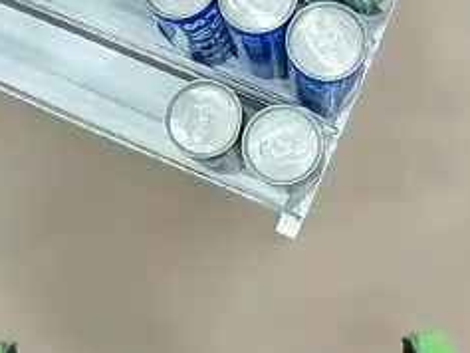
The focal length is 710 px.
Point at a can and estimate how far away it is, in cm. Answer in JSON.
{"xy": [326, 42], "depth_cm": 44.1}
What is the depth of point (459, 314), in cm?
53.9
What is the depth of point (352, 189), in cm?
56.6
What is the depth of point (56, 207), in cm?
59.5
